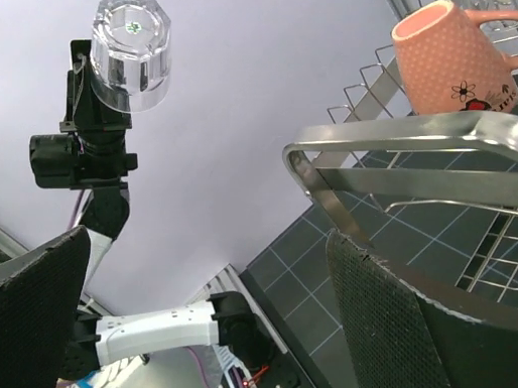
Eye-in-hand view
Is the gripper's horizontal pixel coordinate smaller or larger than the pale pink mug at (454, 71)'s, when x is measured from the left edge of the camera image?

smaller

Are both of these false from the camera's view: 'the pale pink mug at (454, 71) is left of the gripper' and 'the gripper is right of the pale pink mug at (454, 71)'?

yes

